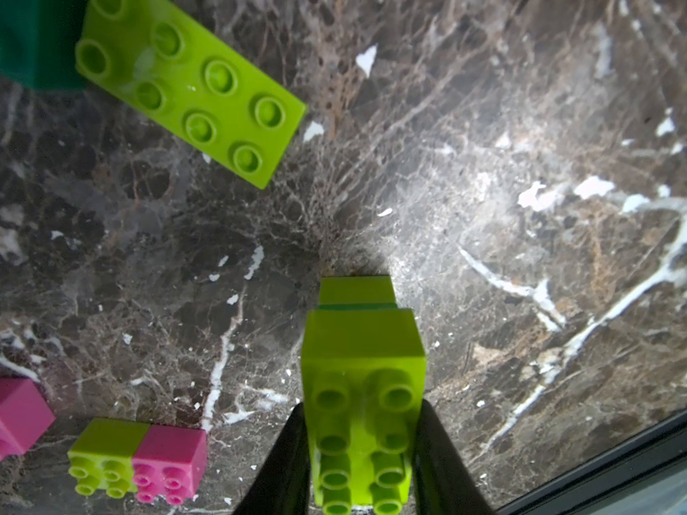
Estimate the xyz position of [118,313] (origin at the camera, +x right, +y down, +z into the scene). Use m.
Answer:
(-0.107, 0.025, 0.143)

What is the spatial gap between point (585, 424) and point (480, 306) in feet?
0.39

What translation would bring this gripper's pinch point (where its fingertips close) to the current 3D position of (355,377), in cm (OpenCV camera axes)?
(-0.1, -2.0, -2.3)

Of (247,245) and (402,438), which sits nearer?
(402,438)

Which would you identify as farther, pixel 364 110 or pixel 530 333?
pixel 530 333

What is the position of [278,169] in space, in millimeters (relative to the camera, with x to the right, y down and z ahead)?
(-25, -32, 111)

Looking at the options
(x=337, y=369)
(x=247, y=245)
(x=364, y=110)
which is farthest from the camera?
(x=247, y=245)

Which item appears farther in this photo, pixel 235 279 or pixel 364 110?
pixel 235 279

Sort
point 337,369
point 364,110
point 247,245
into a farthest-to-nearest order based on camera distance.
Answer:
point 247,245
point 364,110
point 337,369

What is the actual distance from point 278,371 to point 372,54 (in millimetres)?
144

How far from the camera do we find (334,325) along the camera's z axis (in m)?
0.08

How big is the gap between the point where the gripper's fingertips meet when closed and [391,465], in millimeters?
18

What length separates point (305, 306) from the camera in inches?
5.48

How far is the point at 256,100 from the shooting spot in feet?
0.30

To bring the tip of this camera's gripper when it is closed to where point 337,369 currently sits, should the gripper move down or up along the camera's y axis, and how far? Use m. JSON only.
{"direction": "up", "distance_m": 0.022}

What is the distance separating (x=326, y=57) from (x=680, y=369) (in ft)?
0.77

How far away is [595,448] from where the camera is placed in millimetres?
186

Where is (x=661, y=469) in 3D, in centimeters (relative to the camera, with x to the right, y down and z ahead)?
(22.1, 13.8, 19.5)

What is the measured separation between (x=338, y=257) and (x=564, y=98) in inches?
3.95

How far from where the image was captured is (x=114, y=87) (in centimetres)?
9.0

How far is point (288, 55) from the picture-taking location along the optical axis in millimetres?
95

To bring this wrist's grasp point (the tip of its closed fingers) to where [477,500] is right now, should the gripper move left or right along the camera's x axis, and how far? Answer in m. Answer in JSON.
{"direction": "right", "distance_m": 0.024}

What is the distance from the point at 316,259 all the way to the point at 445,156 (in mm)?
66

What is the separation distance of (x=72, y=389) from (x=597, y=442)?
317 mm

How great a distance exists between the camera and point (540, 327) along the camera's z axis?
0.468 ft

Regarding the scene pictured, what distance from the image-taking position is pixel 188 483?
0.560 feet

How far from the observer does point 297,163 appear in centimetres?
11.0
